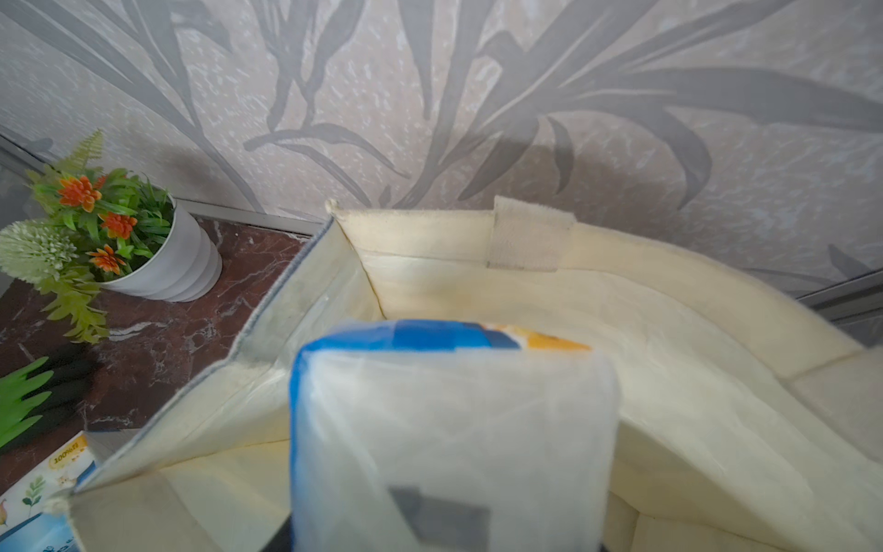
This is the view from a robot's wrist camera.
The cream canvas bag near 746,464 lies roughly 21.1 cm from the fingertips.
